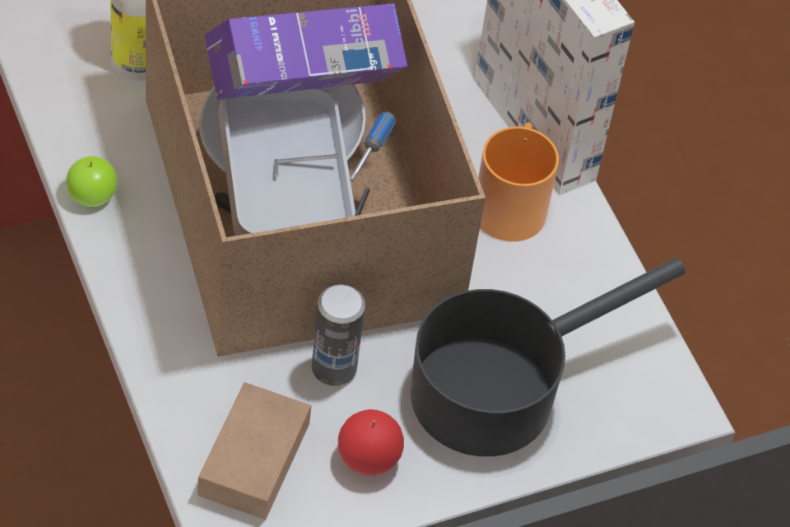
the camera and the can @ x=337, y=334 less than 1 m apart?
No.

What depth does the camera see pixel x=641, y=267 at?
About 2.88 m.

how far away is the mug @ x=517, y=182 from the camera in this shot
About 2.93 m.

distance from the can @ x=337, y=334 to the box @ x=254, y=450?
About 0.16 m.

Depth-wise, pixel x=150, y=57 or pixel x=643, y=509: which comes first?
Pixel x=643, y=509.

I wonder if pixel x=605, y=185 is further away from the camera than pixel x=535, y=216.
Yes.

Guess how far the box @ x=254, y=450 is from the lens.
About 2.63 m.

